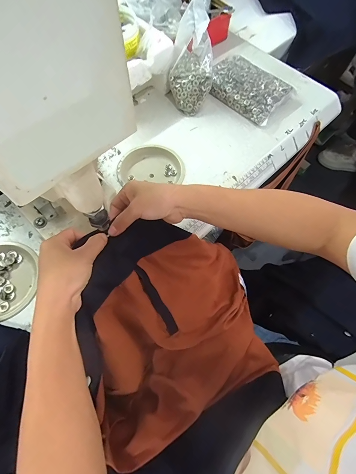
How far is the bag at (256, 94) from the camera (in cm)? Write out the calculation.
Edges: (213, 67), (277, 108)
Real size ≈ 16.2 cm
Size in the image = √((277 − 213)² + (108 − 67)²) = 76 px
Focal length ≈ 260 px
Depth = focal length × real size ÷ size in the image = 260 × 16.2 ÷ 76 = 55.4 cm
